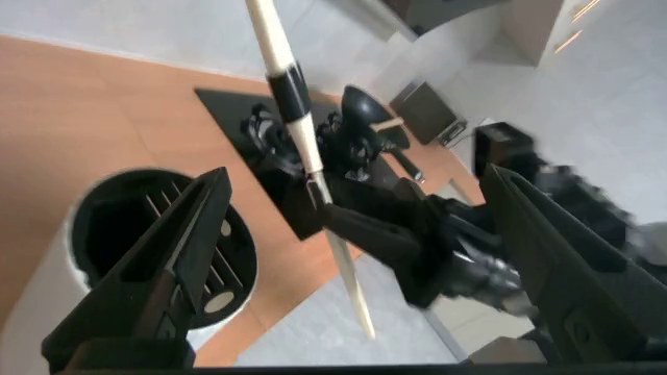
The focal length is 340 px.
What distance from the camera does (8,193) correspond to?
0.371 metres

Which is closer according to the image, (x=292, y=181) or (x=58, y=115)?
(x=58, y=115)

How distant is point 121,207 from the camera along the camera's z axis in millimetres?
245

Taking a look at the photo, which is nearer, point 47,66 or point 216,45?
point 47,66

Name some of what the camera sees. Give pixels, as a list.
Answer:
- spatula (297,115)

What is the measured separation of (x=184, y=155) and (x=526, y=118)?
174.5 cm

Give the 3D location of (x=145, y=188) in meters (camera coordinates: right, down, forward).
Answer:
(-0.148, -0.002, 0.264)

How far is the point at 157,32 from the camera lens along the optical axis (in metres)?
0.668

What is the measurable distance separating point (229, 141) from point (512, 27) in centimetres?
145.7

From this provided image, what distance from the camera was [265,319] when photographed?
51.5 centimetres

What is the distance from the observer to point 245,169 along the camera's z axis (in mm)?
715

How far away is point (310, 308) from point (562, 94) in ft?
5.393

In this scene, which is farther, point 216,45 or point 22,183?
point 216,45

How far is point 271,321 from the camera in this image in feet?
1.713

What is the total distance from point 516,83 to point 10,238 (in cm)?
200.4

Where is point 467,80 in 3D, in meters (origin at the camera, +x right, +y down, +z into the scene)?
(0.738, -0.606, 1.853)

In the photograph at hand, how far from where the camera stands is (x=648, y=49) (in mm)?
1501

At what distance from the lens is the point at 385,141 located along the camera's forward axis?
944mm
